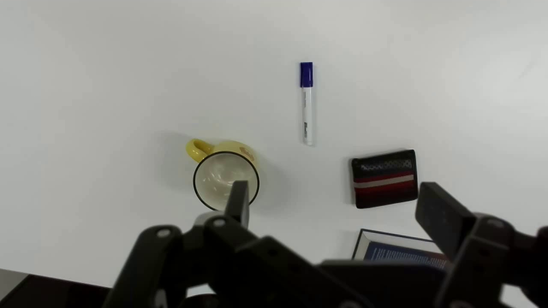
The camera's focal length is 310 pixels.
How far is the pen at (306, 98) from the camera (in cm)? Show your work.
Physical size ≈ 13.1 cm
Endpoints: (306, 62), (308, 144)
Size in pixels = √((308 − 306)² + (144 − 62)²) = 82 px
Depth = focal length × physical size ÷ size in pixels = 310 × 13.1 ÷ 82 = 49.5 cm
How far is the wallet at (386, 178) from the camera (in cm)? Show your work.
Physical size ≈ 10.7 cm
Endpoints: (353, 184), (416, 174)
Size in pixels = √((416 − 353)² + (184 − 174)²) = 64 px
Depth = focal length × physical size ÷ size in pixels = 310 × 10.7 ÷ 64 = 51.8 cm
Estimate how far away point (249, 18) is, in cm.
47.0
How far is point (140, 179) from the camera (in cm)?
54.3
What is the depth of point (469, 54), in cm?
49.3
